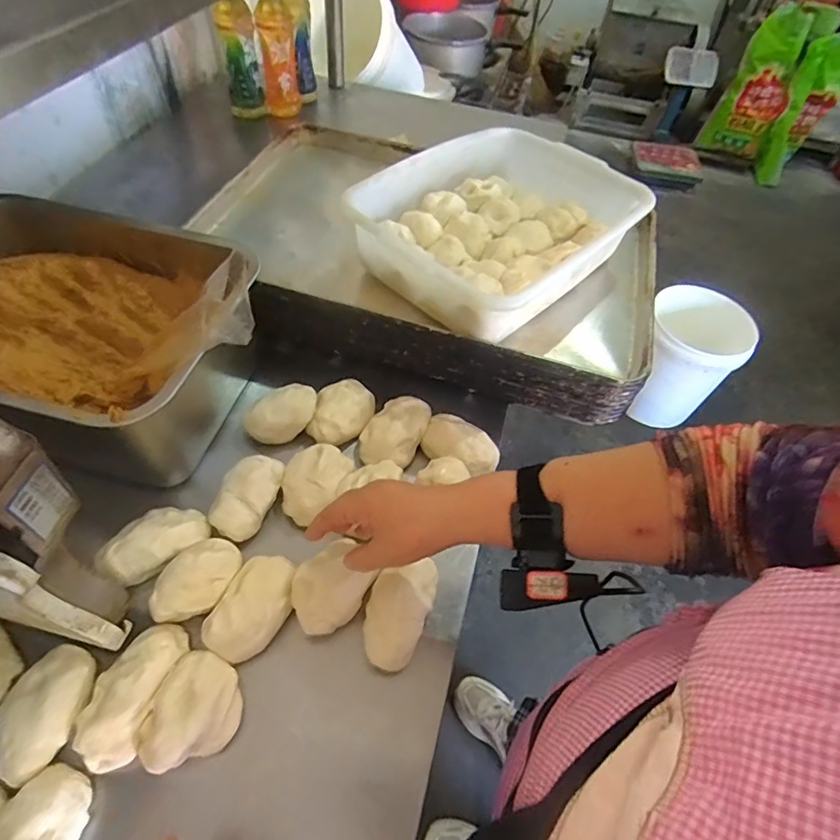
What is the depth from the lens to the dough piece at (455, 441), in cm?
58.6
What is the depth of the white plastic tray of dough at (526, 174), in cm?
66.6
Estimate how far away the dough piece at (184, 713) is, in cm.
40.6
